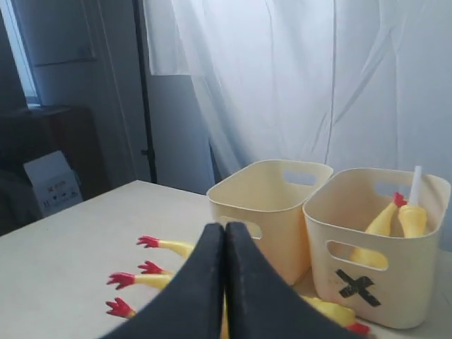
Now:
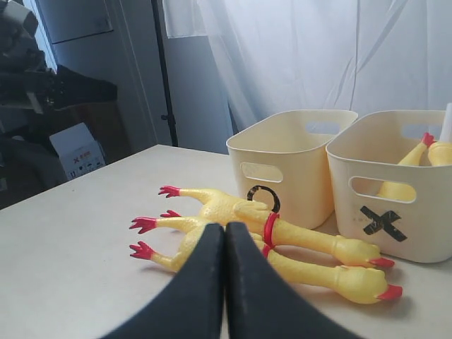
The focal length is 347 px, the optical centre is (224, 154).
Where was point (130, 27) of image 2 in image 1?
[113, 59]
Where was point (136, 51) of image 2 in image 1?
[119, 82]
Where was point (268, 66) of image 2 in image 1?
[249, 111]
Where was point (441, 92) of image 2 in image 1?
[410, 149]
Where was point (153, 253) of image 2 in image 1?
[130, 311]
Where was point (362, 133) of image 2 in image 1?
[338, 190]
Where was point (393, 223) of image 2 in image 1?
[367, 288]
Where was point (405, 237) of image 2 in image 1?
[379, 303]
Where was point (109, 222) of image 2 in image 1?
[83, 271]
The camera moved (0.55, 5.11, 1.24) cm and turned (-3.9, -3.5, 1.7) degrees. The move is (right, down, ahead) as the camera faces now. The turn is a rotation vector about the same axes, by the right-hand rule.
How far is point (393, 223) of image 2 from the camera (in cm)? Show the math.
Same point in image 1: (367, 288)
Lens distortion: small
With the camera's turn undone = (367, 288) rotated by (3.9, 3.5, -1.7) degrees = (392, 260)
Parallax in y = 260 - 223 = 37 px
Pixels from centre = 260 - 154 = 106 px
Depth = (focal length * move down - pixels from centre * move ahead) / parallax = (347 * 5.11 - 106 * 1.24) / 37 = (1773.17 - 131.44) / 37 = 1641.73 / 37 = 44.4 cm
